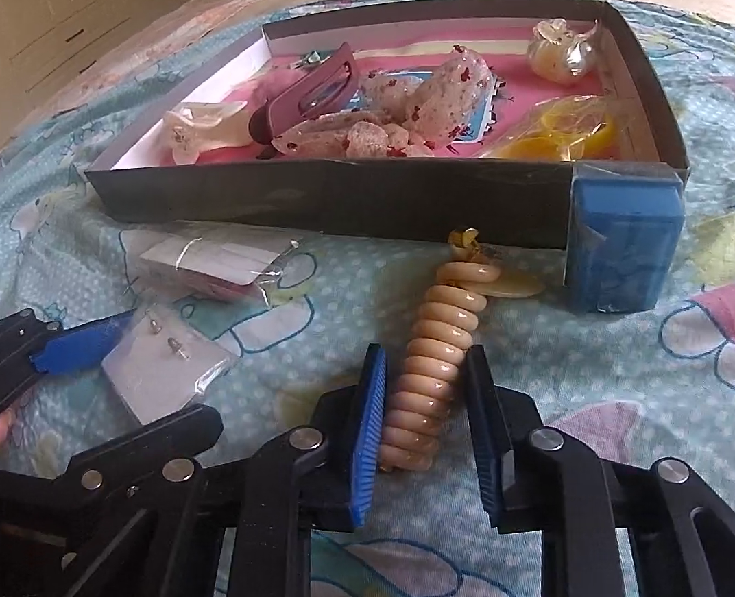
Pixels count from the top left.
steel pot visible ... No
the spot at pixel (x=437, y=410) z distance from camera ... 11 cm
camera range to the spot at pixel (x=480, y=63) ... 15 cm
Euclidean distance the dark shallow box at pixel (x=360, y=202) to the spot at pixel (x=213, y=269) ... 6 cm
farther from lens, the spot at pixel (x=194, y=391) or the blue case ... The spot at pixel (x=194, y=391)
